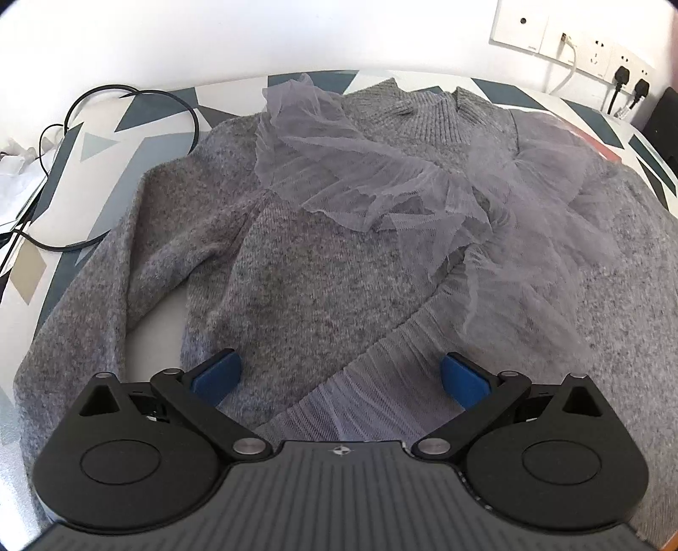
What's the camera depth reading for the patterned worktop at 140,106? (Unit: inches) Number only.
11.6

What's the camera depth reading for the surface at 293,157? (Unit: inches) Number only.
8.5

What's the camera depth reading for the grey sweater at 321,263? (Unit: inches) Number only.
7.0

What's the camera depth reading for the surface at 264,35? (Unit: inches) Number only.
11.4

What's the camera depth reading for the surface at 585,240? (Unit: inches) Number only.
7.1

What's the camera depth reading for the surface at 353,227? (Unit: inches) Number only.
7.4

